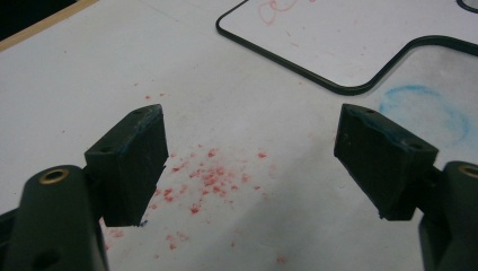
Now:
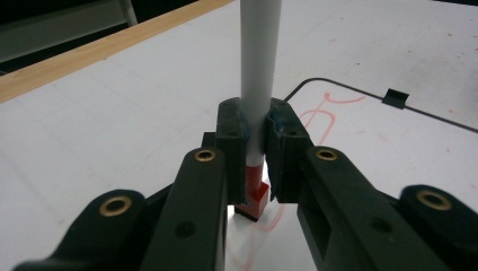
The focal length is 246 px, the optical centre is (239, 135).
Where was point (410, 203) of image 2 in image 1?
on the gripper
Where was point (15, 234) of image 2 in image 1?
[157, 25]
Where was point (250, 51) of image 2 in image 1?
out of view
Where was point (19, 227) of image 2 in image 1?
[158, 23]
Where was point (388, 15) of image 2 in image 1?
out of view
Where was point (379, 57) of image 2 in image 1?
out of view
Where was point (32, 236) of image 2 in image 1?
[165, 25]
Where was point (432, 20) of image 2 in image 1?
out of view
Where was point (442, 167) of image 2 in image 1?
out of view
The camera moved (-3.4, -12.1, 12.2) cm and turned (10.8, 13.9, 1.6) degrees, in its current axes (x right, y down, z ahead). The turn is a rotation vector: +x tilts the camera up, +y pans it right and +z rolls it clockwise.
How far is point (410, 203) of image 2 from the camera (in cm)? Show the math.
Match in image 1: it moves with the camera, so can't triangulate
Depth by eye ≈ 6.1 cm
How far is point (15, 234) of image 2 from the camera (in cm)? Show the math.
Match in image 1: (157, 25)
Lens distortion: small
Corrected for the turn = (157, 25) rotated by (-10.8, -13.9, -1.6) degrees = (89, 71)
Disparity in y = 71 - 234 = -163 px
Pixels from centre = 71 - 135 = -64 px
Depth = (focal length × move down - pixels from centre × move ahead) / disparity = (246 × (-12.1) - (-64) × 12.2) / (-163) = (-2976.6 - (-780.8)) / (-163) = -2195.8 / (-163) = 13.5 cm
